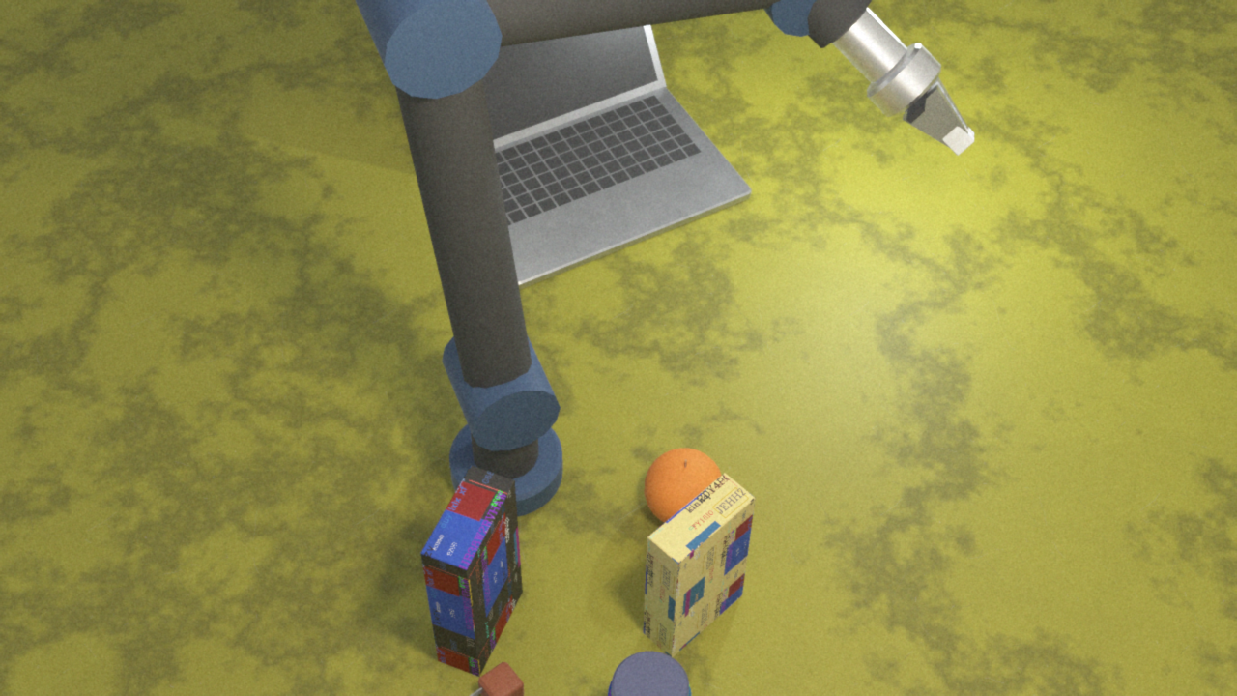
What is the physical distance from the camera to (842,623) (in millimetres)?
1489

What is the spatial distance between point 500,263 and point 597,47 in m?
0.65

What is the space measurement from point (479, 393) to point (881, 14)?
90.3cm

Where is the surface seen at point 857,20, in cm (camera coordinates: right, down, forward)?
(21.4, -29.3, 142.8)

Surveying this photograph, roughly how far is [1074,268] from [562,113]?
61.5 cm

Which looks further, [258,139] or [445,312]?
[258,139]

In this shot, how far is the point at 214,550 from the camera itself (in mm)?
1533

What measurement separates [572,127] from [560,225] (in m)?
0.16

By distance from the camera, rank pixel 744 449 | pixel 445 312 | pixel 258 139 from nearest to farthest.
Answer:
pixel 744 449, pixel 445 312, pixel 258 139

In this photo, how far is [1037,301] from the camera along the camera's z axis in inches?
68.67

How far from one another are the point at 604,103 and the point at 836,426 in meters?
0.53

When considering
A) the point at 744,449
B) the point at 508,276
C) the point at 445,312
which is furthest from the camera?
the point at 445,312

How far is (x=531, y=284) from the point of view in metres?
1.75

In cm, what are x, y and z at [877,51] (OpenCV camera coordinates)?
(23.3, -26.6, 143.3)

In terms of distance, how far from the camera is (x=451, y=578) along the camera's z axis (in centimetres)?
132.8

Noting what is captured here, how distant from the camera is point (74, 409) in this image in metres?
1.64

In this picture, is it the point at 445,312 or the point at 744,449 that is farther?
the point at 445,312

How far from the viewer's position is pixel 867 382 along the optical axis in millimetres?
1671

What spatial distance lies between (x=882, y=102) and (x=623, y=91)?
53.4cm

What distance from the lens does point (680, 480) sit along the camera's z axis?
1506 mm

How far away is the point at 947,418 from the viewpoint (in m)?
1.64

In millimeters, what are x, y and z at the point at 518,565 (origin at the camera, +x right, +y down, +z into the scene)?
(-92, 200, 1462)

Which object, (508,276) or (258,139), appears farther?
(258,139)
